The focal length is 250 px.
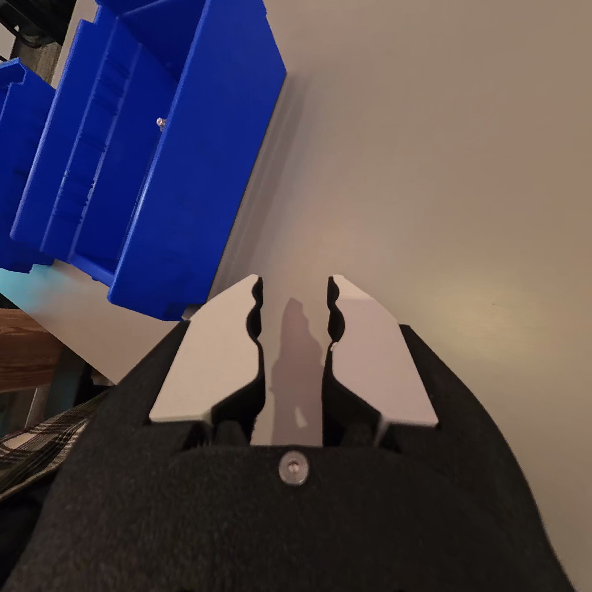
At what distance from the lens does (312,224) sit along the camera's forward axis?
0.228 m

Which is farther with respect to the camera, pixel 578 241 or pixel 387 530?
pixel 578 241

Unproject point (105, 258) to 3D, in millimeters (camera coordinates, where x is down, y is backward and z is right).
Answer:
(-51, -339, -260)

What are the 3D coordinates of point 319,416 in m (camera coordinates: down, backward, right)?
(0.098, -0.201, 0.019)

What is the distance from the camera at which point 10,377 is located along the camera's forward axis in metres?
0.638

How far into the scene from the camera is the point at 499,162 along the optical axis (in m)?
0.171

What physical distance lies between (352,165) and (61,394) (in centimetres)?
61.9

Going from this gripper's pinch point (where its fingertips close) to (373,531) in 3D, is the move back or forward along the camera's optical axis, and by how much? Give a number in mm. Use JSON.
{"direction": "back", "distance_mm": 102}

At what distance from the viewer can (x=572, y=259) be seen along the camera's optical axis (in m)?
0.148

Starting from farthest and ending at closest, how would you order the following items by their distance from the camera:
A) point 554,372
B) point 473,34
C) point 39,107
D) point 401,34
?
point 39,107, point 401,34, point 473,34, point 554,372

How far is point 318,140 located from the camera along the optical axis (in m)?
0.236

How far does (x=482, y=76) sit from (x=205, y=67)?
0.203m

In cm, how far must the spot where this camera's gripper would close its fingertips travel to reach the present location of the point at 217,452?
10.3

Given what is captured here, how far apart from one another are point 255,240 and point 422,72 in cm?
19.8

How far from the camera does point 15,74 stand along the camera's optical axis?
0.374 metres

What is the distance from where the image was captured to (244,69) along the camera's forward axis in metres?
0.213

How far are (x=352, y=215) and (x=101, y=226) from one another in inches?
12.80

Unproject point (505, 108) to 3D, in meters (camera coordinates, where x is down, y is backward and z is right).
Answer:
(-0.131, -0.173, 0.146)

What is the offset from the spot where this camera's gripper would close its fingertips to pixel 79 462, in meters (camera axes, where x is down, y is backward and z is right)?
(0.045, 0.091, -0.046)

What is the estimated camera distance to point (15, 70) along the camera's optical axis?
1.187ft

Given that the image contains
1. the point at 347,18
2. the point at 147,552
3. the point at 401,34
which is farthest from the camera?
the point at 347,18

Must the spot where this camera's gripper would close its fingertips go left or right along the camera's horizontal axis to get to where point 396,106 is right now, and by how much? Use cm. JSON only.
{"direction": "right", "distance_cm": 8.4}

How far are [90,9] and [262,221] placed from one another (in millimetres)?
701

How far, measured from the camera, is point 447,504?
0.045 metres

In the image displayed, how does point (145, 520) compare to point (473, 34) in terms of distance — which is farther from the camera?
point (473, 34)

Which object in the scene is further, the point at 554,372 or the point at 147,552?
the point at 554,372

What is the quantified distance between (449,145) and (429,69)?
0.235 ft
